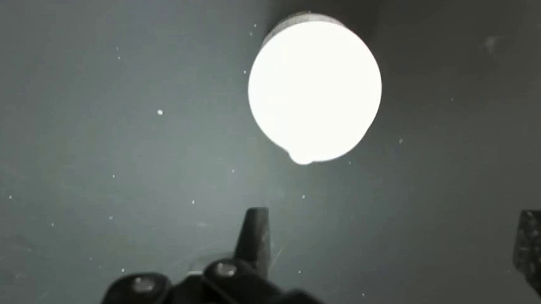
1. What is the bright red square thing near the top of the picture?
The bright thing near the top is white and round, not red and square.
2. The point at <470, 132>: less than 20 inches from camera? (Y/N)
Y
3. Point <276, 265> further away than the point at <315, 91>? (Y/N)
Y
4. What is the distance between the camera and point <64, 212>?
approx. 11.9 inches
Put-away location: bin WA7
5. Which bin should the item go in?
Bin WA7
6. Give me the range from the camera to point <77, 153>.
approx. 11.3 inches
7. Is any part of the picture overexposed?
Yes, the round white area
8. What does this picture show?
A bright white round object on a dark grey surface dotted with small pale specks, with black gripper parts at the bottom and right edges.
